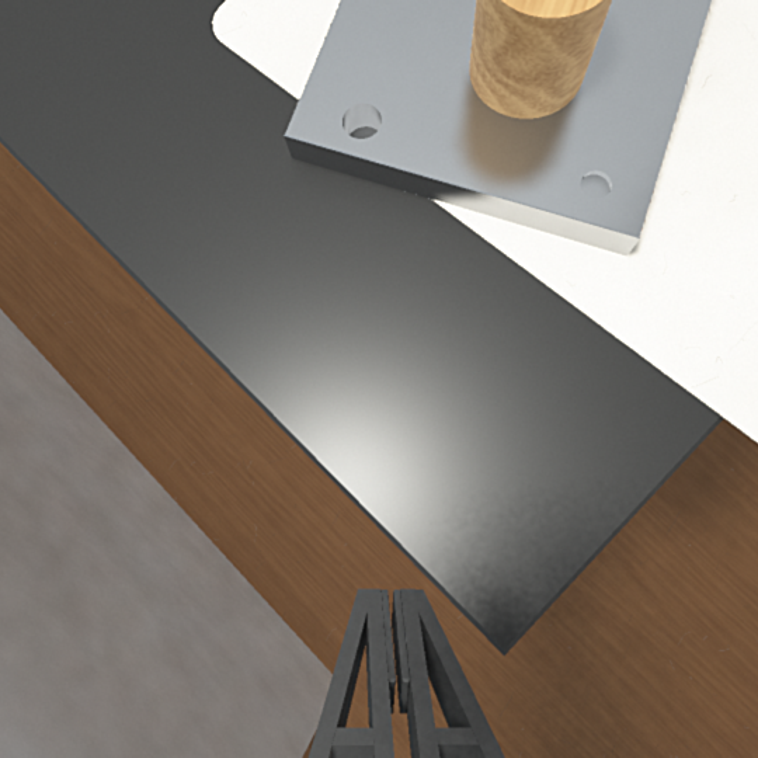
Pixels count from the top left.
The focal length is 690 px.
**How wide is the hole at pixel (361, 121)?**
about 0.017 metres

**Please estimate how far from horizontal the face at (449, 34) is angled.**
about 0°

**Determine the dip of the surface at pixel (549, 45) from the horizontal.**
about 90°

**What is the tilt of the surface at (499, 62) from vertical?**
about 0°

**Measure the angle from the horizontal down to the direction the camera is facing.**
about 77°

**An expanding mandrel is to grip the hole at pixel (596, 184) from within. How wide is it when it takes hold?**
about 0.012 metres

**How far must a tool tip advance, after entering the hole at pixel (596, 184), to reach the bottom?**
about 0.003 metres

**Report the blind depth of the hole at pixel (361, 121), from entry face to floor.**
about 0.018 metres

